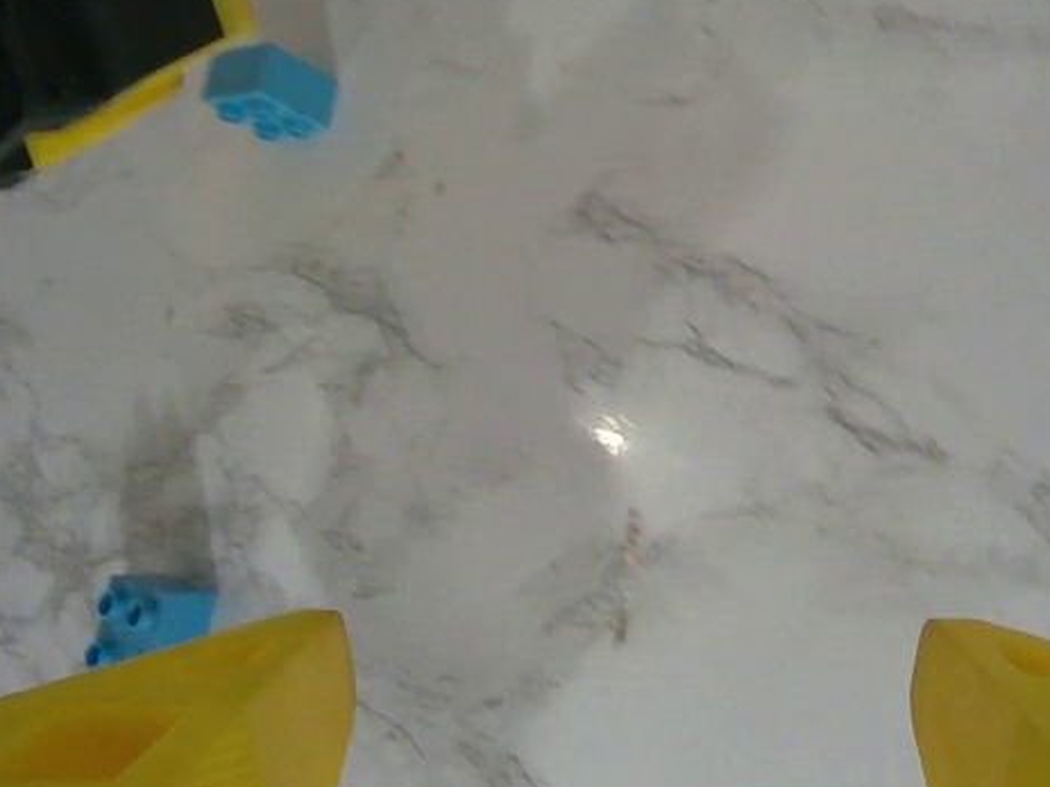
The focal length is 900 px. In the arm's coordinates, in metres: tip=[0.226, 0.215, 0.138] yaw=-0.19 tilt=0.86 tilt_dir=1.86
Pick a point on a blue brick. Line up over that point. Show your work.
Blue brick: at (261, 89)
Going straight down, the gripper lands at: (902, 629)
Offset right in the image ≈ -0.188 m
Offset up in the image ≈ 0.171 m
Image right, in the arm's axes = (cos(yaw), sin(yaw)) = (cos(-0.19), sin(-0.19)) = (0.982, -0.189)
Image up, in the arm's axes = (-sin(yaw), cos(yaw)) = (0.189, 0.982)
Move = offset right · image right + offset up · image up = -0.188 · (0.982, -0.189) + 0.171 · (0.189, 0.982) = (-0.152, 0.203) m
Target = tip + move = (0.226, 0.215) + (-0.152, 0.203) = (0.074, 0.418) m
Distance to move = √((-0.152)² + 0.203²) = 0.254 m
Lined up before the move (within 0.02 m)? 0.254 ≥ 0.02, so no
